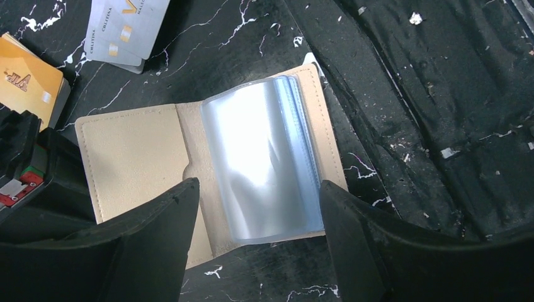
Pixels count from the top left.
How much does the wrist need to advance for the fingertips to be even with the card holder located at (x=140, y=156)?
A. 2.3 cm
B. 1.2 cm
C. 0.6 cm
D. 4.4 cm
A

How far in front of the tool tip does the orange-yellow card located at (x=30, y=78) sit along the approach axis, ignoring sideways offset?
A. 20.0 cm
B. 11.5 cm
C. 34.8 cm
B

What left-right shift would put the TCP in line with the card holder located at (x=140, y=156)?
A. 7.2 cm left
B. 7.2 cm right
A

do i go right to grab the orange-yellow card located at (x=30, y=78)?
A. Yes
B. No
B

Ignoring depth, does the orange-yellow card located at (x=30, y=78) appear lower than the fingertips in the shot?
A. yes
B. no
B

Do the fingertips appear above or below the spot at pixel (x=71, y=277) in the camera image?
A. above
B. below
A

